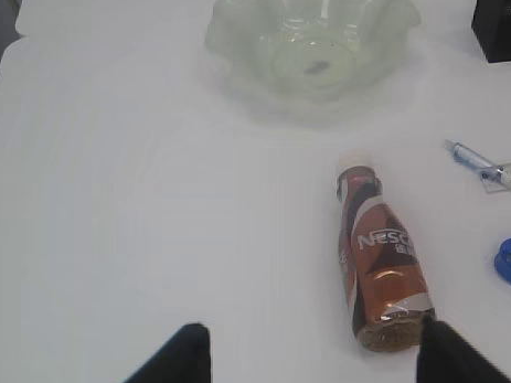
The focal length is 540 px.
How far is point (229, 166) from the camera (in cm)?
51.7
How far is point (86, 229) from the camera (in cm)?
47.9
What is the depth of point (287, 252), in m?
0.453
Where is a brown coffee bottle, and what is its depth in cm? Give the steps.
Location: (385, 285)
Edges: (339, 262), (412, 244)
Apparent span = √((412 − 339)² + (262 − 244)²) = 75 px
Actual span ≈ 5.5 cm
Depth = focal length × actual span ÷ apparent span = 540 × 5.5 ÷ 75 = 39.6 cm
